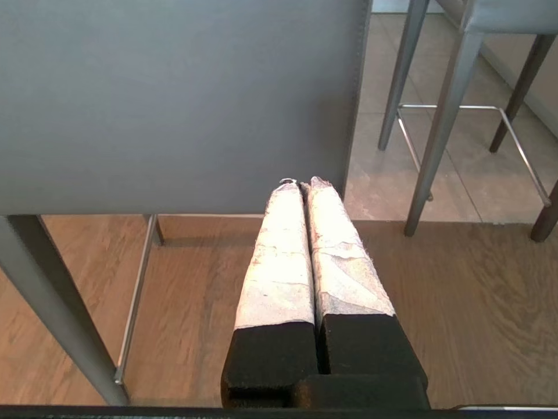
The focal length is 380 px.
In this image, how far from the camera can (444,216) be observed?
1143 millimetres

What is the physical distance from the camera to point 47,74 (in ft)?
0.84

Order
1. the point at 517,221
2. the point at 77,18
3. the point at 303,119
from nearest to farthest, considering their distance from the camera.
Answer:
the point at 77,18
the point at 303,119
the point at 517,221

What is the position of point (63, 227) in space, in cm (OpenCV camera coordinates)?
(-63.6, 5.4, 108.8)

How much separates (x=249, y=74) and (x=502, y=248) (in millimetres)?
1042

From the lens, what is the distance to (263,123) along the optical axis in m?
0.28

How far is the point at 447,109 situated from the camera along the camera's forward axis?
82.7cm

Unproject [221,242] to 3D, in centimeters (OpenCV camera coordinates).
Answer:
(-16.3, 9.4, 105.7)

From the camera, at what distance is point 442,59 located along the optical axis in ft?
6.41

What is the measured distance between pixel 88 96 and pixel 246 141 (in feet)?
0.39

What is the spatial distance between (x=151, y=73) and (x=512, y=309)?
0.99 metres

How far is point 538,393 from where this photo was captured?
77.7 centimetres

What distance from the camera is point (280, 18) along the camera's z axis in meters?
0.23

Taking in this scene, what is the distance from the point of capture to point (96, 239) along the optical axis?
105.6 centimetres

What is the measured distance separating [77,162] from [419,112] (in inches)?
59.78

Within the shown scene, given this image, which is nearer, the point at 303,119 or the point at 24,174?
the point at 303,119

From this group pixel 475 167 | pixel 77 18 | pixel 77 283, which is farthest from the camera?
pixel 475 167

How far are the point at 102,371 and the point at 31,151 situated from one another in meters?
0.46

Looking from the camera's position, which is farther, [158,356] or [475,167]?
[475,167]

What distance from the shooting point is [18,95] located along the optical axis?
0.27 meters

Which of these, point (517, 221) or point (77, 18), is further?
point (517, 221)

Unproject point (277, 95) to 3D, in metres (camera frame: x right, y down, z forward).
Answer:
(-0.001, -0.080, 0.266)

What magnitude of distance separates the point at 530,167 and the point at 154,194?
1.12 m
